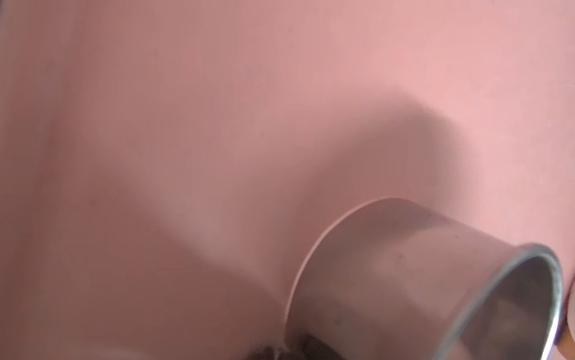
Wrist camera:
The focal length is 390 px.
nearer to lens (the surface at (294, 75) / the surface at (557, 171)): The surface at (294, 75)
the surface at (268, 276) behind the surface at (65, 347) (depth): 23 mm
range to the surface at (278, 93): 76 mm
